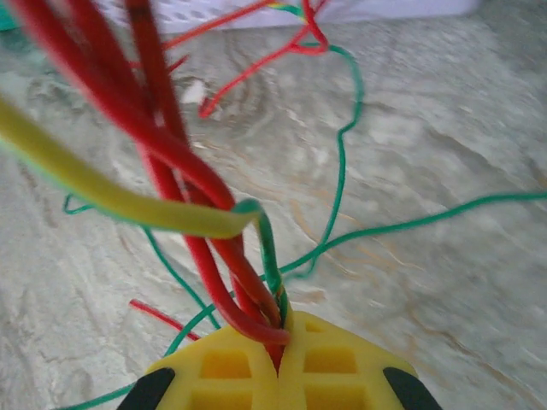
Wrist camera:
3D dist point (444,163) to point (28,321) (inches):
13
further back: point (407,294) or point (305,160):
point (305,160)
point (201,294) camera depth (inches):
8
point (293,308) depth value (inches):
7
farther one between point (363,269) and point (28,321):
point (28,321)
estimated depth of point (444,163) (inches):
6
